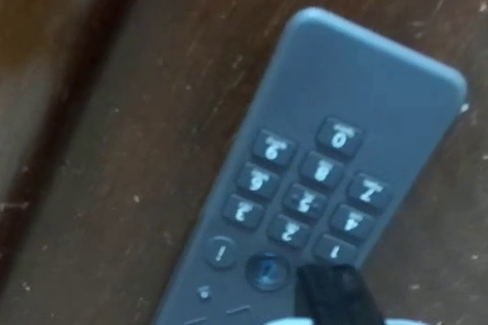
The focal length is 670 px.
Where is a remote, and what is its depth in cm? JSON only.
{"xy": [357, 102], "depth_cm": 15.8}
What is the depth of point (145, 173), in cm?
19.9
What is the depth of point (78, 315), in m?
0.222
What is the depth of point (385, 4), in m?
0.174
